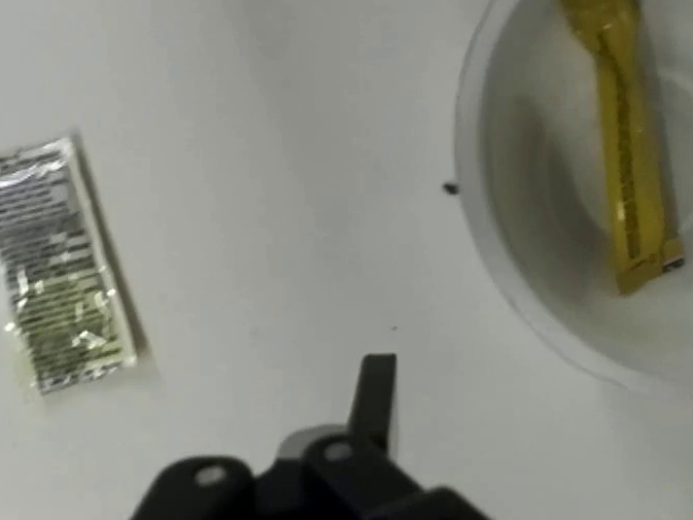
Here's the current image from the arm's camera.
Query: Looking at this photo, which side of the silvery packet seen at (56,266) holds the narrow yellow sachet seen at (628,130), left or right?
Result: right
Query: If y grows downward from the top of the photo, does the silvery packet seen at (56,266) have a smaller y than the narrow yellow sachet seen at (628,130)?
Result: no
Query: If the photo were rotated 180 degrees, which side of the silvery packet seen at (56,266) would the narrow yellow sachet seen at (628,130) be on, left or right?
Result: left
